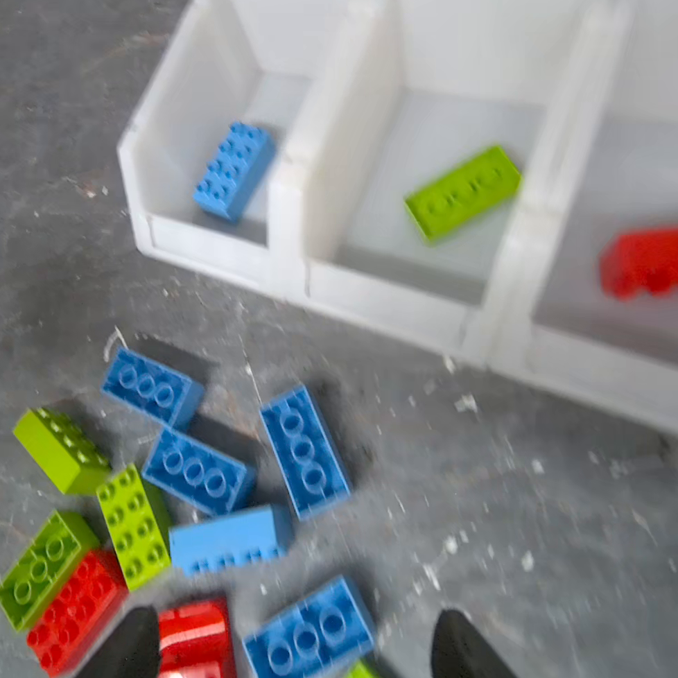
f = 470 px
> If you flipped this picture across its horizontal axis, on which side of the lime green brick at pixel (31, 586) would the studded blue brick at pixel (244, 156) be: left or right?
Right
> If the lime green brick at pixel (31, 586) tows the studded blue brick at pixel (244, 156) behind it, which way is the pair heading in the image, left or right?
Left
